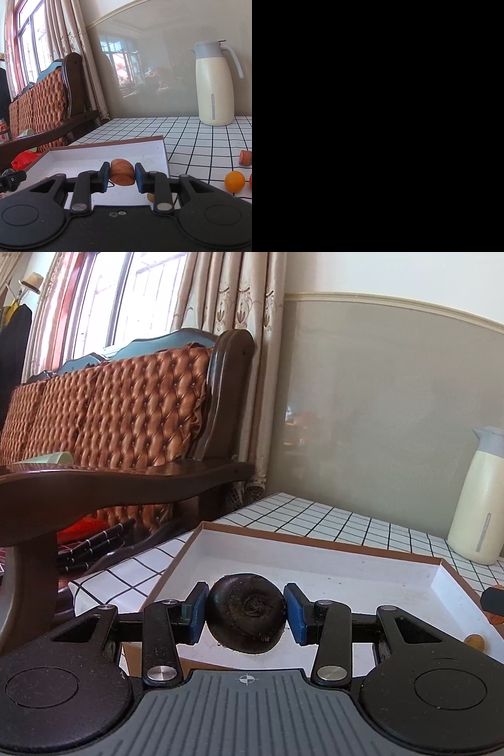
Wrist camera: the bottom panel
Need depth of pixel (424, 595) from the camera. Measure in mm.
About 318 mm.

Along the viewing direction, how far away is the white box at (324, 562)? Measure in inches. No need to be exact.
Roughly 13 in from the viewpoint.

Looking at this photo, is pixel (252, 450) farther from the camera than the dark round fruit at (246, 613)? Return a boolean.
True

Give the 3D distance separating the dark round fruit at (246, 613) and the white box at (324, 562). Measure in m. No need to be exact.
Around 0.24 m.

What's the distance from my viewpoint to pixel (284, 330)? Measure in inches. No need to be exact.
The depth is 27 in.

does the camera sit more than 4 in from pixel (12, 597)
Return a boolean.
True

